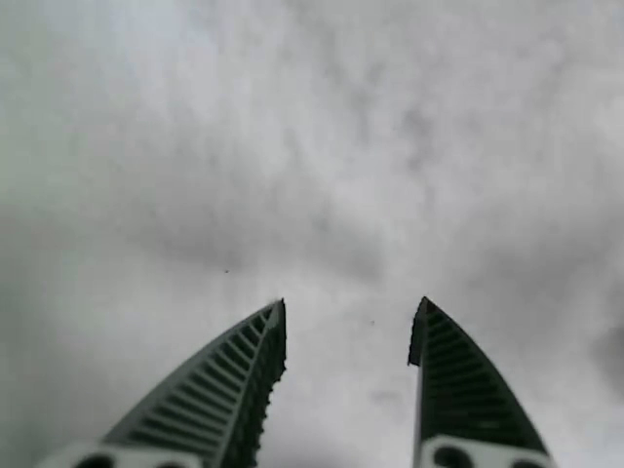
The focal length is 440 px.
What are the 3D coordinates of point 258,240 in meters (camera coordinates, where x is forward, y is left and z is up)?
(0.135, 0.017, -0.002)

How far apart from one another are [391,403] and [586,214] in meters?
0.086

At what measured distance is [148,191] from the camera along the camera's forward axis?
5.16 inches

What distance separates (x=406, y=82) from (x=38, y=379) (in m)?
0.154

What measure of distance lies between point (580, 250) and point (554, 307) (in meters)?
0.020

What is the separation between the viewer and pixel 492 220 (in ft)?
0.432

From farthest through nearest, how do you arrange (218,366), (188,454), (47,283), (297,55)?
(47,283)
(297,55)
(218,366)
(188,454)

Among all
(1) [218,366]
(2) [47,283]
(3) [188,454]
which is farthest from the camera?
(2) [47,283]

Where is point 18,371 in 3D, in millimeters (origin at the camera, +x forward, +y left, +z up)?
(150, 101, -47)

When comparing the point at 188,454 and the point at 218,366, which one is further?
the point at 218,366

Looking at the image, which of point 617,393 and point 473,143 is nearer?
point 473,143

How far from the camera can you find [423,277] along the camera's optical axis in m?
0.137

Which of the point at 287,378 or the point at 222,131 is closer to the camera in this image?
the point at 222,131

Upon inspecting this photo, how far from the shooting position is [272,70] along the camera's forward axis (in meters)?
0.120

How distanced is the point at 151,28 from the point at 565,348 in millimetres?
157

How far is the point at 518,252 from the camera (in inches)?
5.29

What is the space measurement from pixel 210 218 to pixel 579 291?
116 millimetres

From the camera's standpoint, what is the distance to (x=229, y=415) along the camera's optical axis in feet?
0.286

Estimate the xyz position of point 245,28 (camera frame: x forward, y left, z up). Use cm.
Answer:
(11.7, 1.8, 5.5)

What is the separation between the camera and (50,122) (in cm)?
12.6

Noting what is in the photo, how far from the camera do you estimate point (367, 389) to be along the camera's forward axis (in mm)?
150

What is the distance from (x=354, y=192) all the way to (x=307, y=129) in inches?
0.90

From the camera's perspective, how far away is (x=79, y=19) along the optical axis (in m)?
0.117
